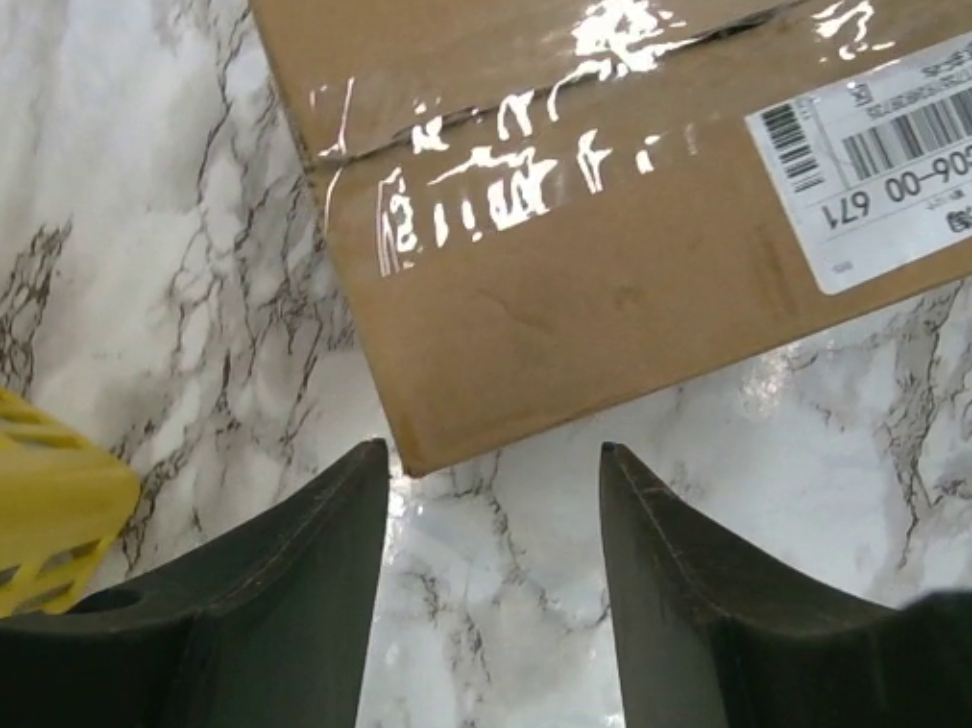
Want to know: the white label at x=909, y=156 or the box at x=615, y=169, nearer the gripper tips? the box
Which way is the yellow basket at x=16, y=506, left or right of the gripper jaws? left
